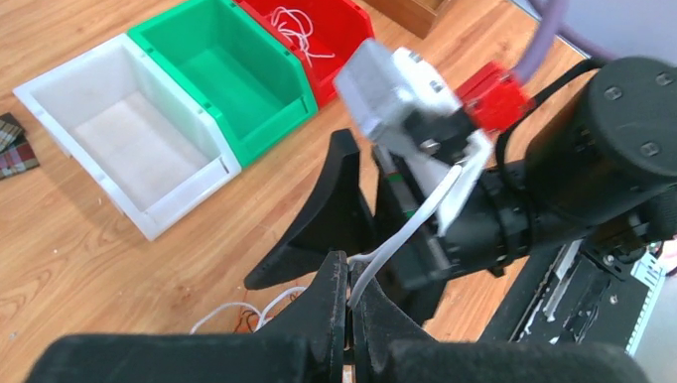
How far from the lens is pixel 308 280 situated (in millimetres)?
464

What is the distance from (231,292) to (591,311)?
429 mm

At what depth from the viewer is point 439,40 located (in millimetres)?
659

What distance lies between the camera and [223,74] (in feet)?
1.813

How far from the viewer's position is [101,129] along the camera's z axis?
1.610 ft

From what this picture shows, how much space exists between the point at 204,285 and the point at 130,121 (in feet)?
0.697

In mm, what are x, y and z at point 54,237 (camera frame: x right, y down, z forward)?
(-286, 47, 435)

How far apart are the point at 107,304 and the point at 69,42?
1.079 feet

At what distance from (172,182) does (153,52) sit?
5.39 inches

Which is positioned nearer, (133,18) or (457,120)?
(457,120)

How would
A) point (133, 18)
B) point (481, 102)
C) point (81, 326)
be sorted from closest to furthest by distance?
point (481, 102) → point (81, 326) → point (133, 18)

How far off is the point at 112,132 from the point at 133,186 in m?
0.072

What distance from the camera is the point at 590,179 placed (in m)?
0.176

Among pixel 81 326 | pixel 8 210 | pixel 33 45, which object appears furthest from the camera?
pixel 33 45

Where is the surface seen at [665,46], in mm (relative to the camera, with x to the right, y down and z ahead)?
(544, -241, 700)

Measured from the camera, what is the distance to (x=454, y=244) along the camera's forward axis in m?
0.204

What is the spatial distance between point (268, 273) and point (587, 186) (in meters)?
0.182

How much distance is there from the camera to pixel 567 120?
0.180 m

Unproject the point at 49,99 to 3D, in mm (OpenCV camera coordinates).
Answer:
(-285, -90, 432)

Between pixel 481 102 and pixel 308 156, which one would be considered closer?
pixel 481 102

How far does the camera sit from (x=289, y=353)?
0.036 meters

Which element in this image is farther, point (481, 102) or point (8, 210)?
point (8, 210)

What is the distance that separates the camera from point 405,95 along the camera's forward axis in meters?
0.147
